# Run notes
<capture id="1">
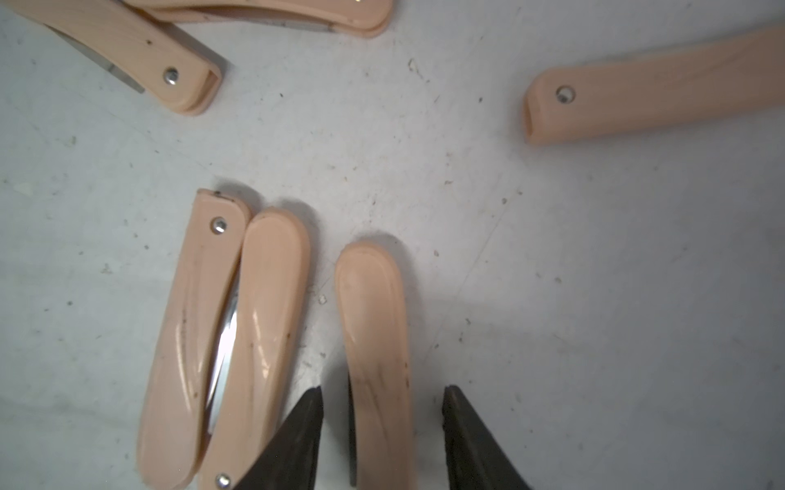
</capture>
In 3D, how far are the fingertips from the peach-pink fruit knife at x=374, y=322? 2.9 centimeters.
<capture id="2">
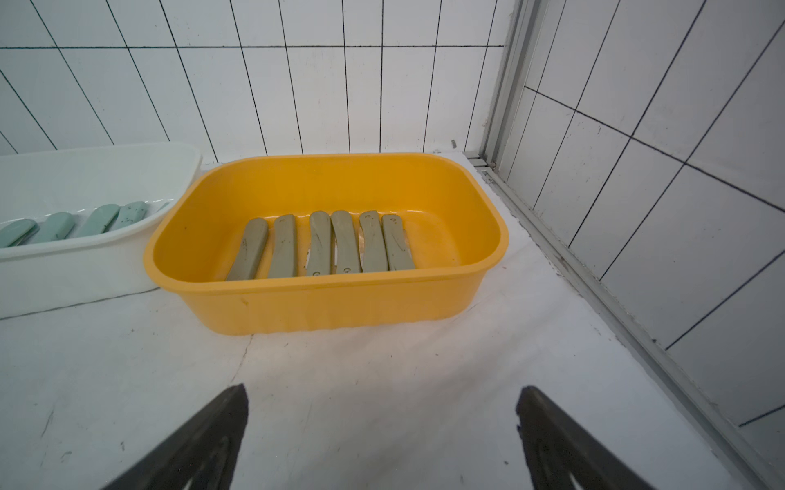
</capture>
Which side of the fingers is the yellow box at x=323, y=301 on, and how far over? Left by 3.9 centimeters.
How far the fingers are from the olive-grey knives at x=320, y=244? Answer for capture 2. 17.8 centimeters.
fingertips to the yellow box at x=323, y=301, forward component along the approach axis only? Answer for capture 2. 7.9 centimeters.
